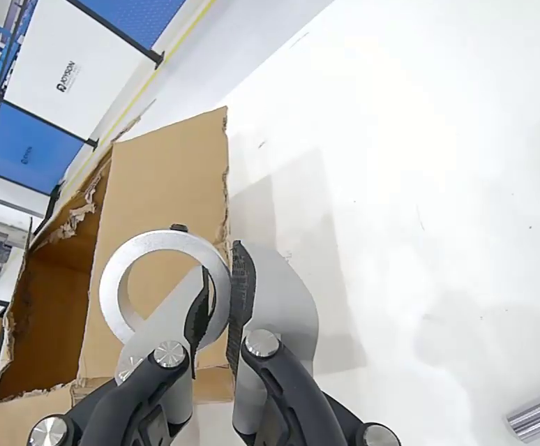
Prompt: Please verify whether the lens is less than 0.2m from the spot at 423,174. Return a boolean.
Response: False

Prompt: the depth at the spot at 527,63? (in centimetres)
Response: 25.2

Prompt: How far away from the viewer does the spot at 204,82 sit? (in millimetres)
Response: 2279

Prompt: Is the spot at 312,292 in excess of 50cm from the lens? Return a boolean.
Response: False

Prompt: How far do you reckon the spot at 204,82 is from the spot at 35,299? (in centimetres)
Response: 211.9

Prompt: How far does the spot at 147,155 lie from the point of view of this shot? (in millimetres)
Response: 296

